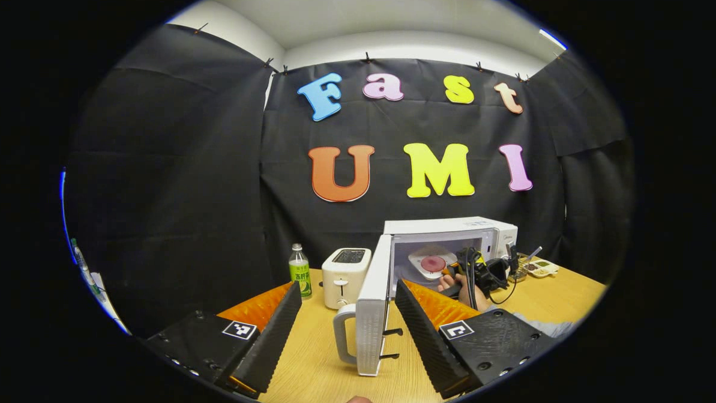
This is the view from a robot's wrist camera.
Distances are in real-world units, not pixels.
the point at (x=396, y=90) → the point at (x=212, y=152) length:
38 inches
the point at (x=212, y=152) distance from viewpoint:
23 inches
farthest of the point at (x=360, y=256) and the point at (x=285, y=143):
the point at (x=285, y=143)
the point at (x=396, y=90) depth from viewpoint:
34 inches
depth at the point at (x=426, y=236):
17 inches
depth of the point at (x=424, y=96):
33 inches
